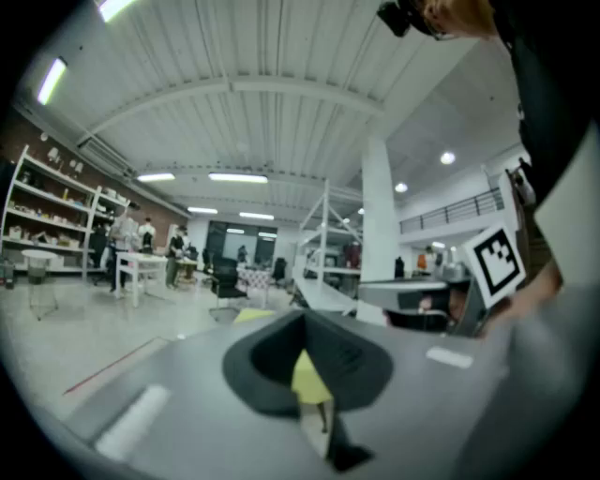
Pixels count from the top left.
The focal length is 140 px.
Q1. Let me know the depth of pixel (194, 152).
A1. 211.9 centimeters.

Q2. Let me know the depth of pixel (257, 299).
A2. 320.6 centimeters.

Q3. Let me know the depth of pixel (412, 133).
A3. 143.7 centimeters.

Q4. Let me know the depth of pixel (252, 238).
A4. 570.5 centimeters.

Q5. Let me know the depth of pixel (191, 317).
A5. 169.2 centimeters.

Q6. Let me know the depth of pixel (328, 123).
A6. 156.8 centimeters.

